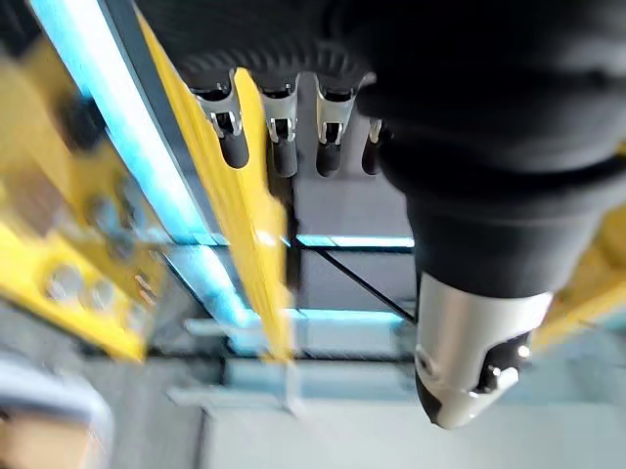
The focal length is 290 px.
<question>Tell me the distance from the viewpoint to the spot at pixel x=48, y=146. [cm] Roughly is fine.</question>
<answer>Its depth is about 60 centimetres.</answer>
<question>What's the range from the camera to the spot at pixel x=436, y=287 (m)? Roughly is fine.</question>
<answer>It's 0.10 metres away.</answer>
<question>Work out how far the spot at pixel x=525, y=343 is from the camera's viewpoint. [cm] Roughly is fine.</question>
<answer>That's 11 centimetres.</answer>
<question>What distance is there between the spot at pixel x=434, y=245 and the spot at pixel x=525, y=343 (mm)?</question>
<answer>It's about 66 millimetres.</answer>
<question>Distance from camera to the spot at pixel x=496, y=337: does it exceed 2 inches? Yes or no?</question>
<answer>yes</answer>
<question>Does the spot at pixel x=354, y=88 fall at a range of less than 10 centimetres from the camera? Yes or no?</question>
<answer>no</answer>
